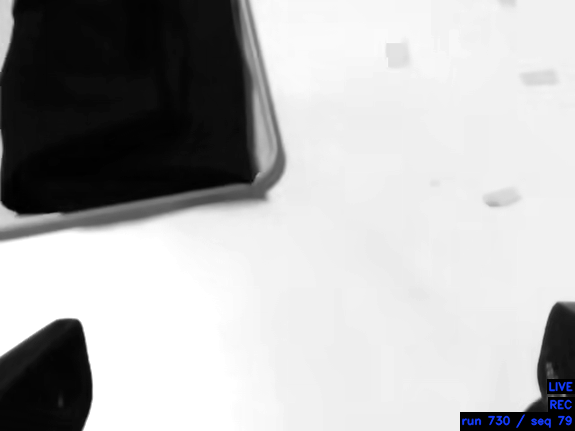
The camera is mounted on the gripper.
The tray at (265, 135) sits forty-five centimetres from the camera.
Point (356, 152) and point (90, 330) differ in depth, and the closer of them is point (90, 330).
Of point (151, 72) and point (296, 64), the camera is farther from point (296, 64).
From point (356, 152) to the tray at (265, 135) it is eight centimetres.
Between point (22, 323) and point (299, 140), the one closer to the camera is point (22, 323).
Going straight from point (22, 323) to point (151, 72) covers twenty centimetres.
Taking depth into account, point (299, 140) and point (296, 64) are nine centimetres apart.
